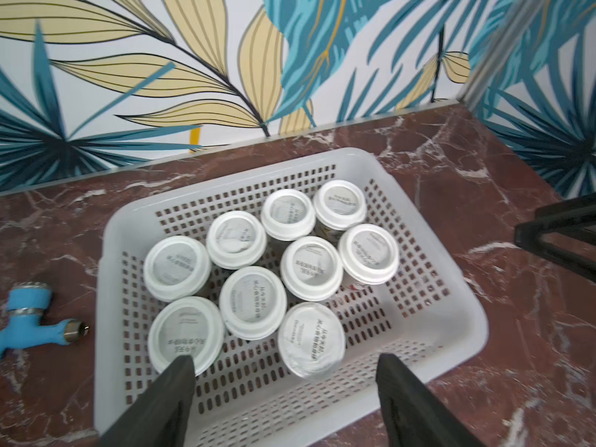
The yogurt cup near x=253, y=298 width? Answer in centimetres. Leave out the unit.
6.9

